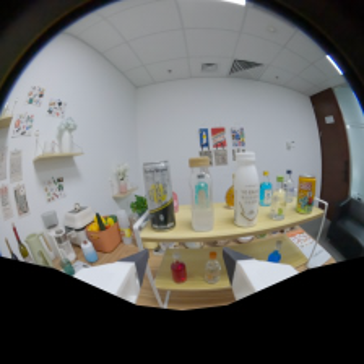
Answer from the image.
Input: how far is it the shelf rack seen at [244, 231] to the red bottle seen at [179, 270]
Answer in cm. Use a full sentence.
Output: In the real scene, the shelf rack seen at [244, 231] and the red bottle seen at [179, 270] are separated by 18.4 cm, point to point.
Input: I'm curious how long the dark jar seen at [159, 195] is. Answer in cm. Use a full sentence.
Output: The longest measurement of the dark jar seen at [159, 195] is around 13.1 cm.
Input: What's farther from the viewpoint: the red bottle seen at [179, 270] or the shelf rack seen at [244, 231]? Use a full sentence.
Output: Of the red bottle seen at [179, 270] and the shelf rack seen at [244, 231], the one with the larger depth is the red bottle.
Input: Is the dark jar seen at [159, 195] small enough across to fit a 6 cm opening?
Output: Yes.
